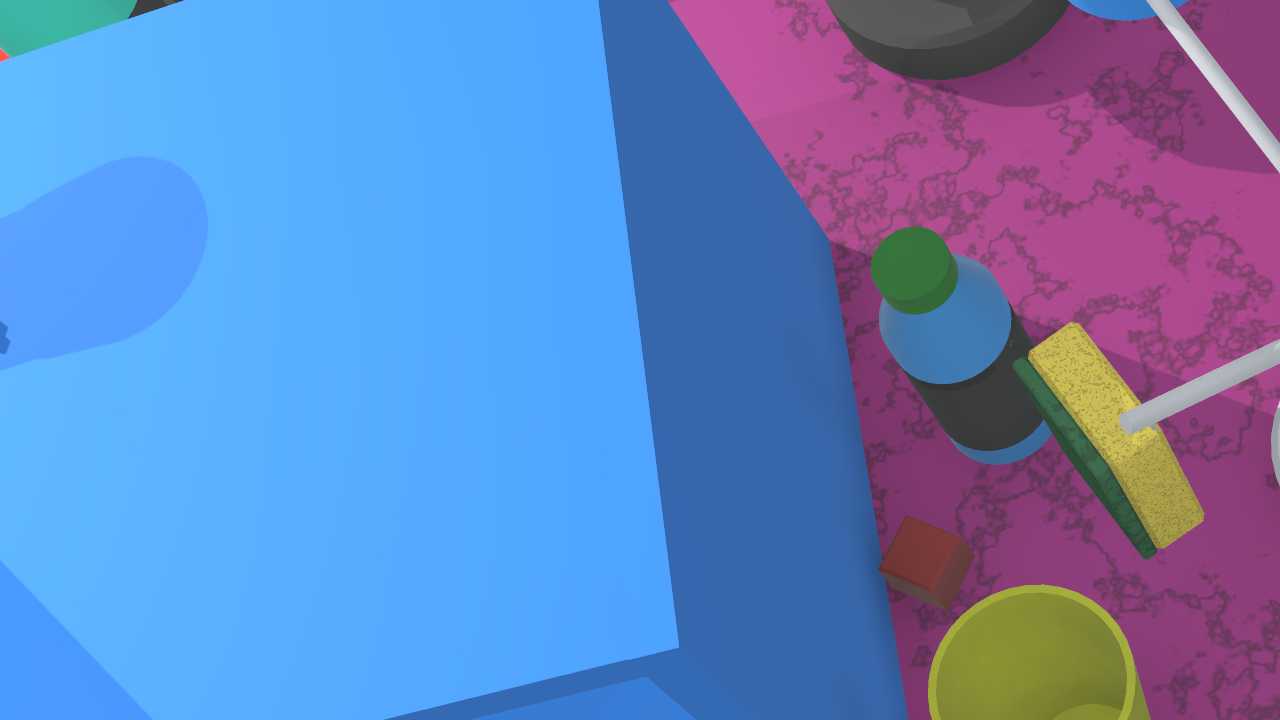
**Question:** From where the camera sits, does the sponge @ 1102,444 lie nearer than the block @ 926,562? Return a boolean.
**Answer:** true

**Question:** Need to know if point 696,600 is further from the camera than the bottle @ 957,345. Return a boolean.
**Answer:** false

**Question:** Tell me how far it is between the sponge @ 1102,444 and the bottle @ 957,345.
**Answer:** 10.2cm

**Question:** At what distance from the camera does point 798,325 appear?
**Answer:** 108.4cm

